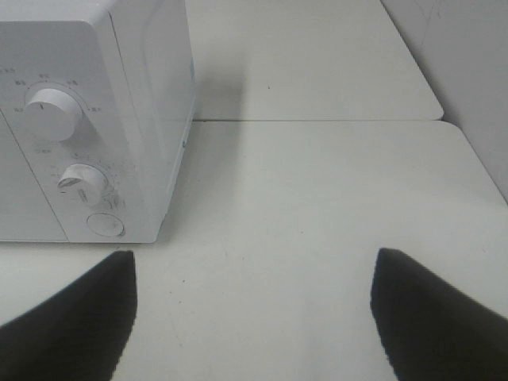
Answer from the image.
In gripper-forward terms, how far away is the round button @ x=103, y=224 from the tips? Around 25.6 centimetres forward.
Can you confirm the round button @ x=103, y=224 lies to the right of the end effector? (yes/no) No
